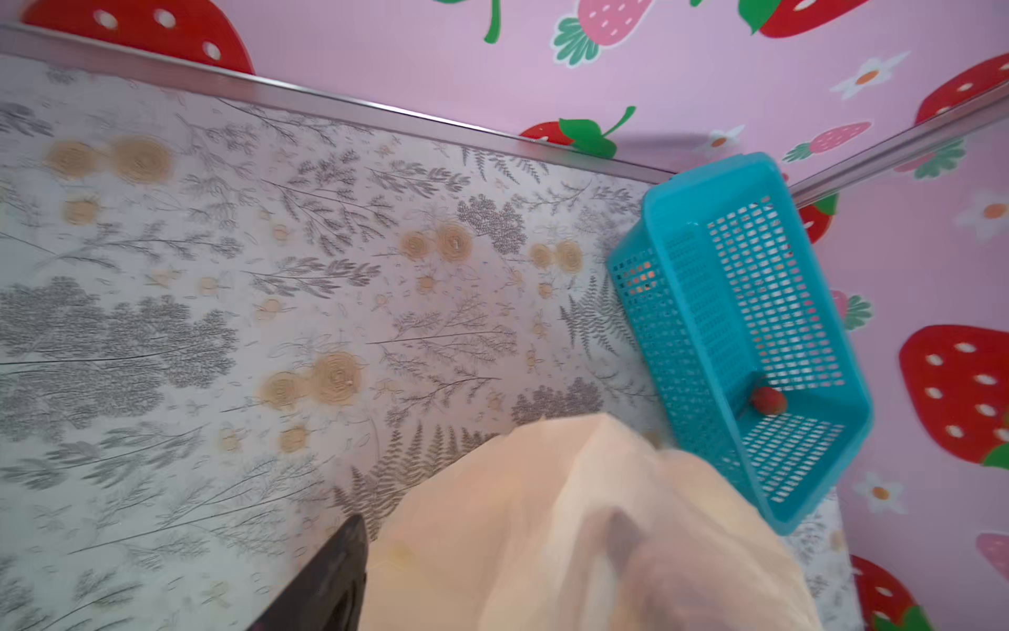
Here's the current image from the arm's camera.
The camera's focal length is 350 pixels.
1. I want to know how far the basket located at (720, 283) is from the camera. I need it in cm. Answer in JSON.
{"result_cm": 52.3}
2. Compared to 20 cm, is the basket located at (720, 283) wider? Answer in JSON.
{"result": true}
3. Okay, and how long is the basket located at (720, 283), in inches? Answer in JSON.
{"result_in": 14.0}
